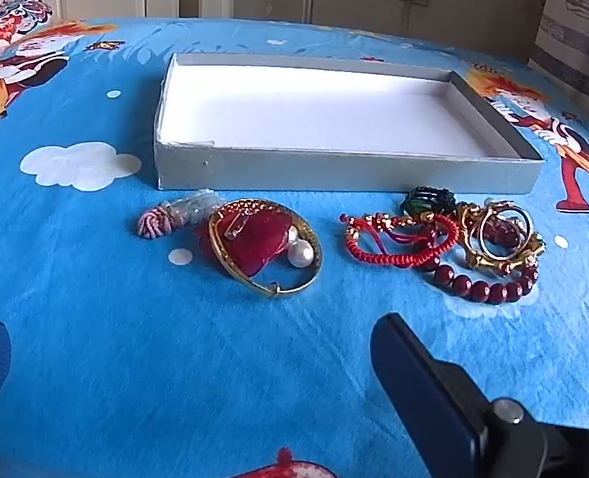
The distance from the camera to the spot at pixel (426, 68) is 42 cm.
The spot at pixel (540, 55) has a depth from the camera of 66 cm.
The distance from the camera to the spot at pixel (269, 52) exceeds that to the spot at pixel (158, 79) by 10 cm.
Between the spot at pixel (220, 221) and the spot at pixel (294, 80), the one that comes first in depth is the spot at pixel (220, 221).
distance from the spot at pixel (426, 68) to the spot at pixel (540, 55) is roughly 43 cm
